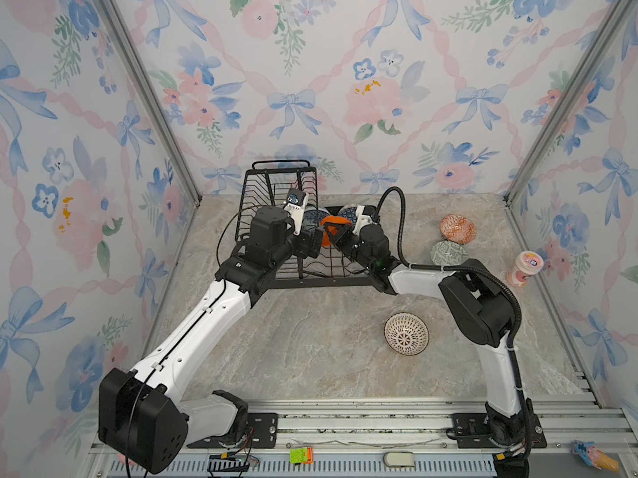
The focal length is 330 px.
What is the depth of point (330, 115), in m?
1.014
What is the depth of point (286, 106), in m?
0.989
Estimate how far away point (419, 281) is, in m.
0.667
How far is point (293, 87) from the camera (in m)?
0.947
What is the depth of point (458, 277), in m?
0.607
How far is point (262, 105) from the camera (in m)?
0.983
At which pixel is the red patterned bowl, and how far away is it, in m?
(457, 228), 1.114 m
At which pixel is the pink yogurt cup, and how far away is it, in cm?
(527, 263), 91.8 cm
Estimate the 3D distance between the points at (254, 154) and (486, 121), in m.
0.752
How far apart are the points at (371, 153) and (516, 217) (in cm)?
60.4
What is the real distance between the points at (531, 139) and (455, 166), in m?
0.242
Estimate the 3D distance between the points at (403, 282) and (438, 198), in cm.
61.4
